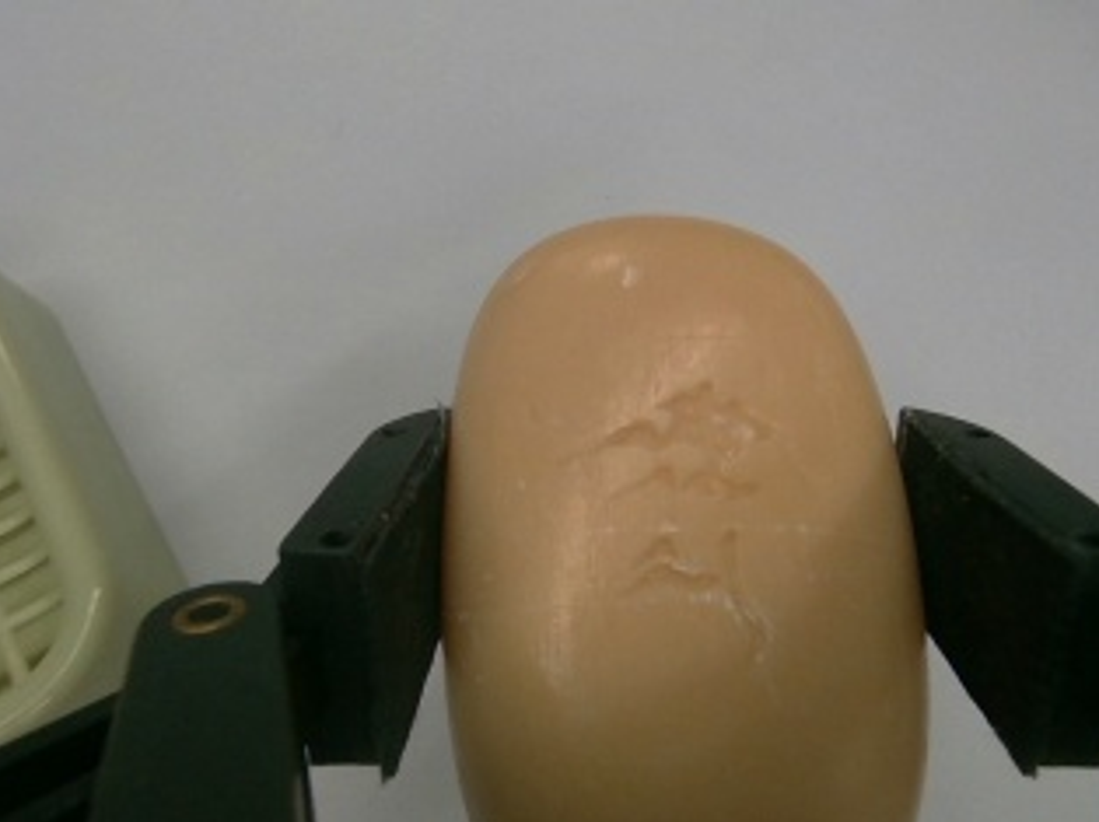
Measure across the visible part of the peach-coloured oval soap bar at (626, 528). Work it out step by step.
Actual span ≈ 5.1 cm
Opposite edges: (449, 528), (908, 528)
Span in the image = 908 - 449 = 459 px
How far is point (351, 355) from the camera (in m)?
0.18
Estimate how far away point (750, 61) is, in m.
0.23
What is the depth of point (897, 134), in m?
0.22
